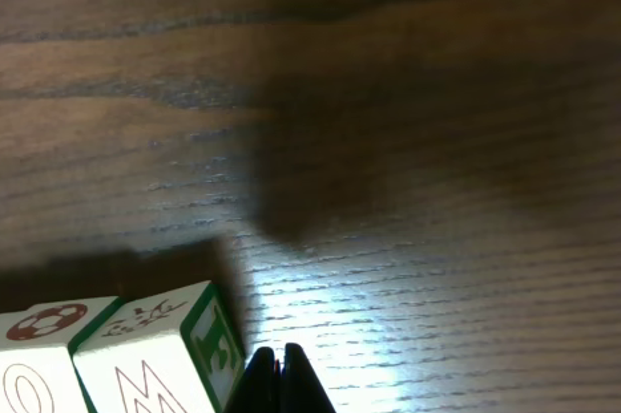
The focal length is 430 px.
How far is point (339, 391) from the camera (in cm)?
13.0
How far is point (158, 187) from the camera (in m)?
0.122
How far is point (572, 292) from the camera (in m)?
0.112
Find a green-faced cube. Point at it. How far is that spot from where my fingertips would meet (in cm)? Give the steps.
Where the fingertips would meet: pixel (270, 382), depth ~ 9.5 cm
Green-faced cube: pixel (161, 360), depth ~ 10.2 cm
Ahead = object depth - fingertip depth = 10.2 - 9.5 = 0.7 cm
Right of the fingertips ~ -2.6 cm
Down from the fingertips ~ -0.2 cm
Distance = sqrt(ahead**2 + right**2 + down**2) = sqrt(0.7**2 + (-2.6)**2 + (-0.2)**2) = 2.7 cm
